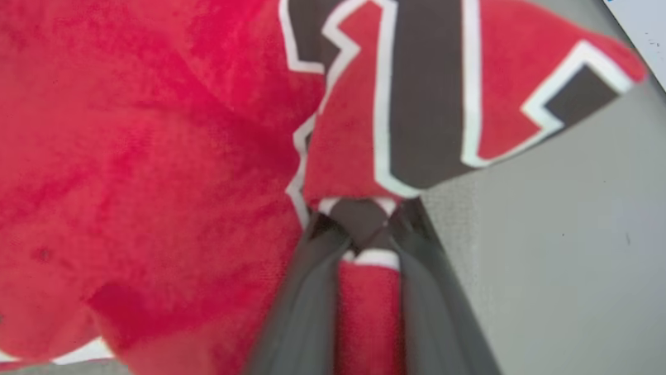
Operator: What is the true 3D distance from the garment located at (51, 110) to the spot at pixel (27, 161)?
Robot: 1.8 centimetres
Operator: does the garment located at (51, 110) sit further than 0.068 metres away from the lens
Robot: yes
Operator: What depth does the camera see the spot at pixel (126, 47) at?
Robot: 13.0 centimetres
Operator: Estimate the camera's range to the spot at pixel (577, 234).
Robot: 68.4 centimetres
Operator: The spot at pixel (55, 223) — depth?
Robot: 13.6 centimetres
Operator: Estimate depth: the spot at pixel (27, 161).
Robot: 13.2 centimetres
